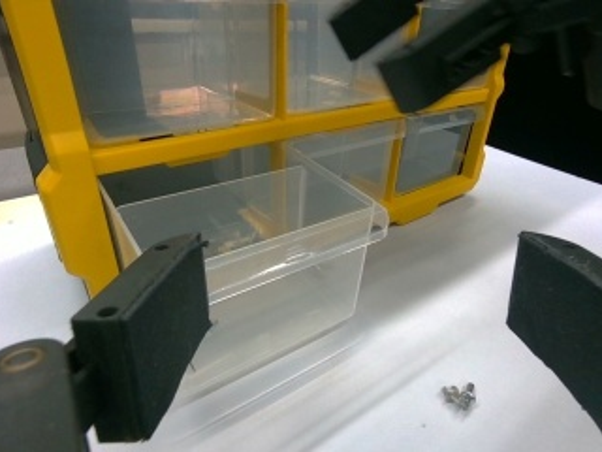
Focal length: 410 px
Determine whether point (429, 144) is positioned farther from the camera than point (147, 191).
yes
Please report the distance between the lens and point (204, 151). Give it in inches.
9.7 in
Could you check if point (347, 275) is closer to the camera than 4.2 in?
no
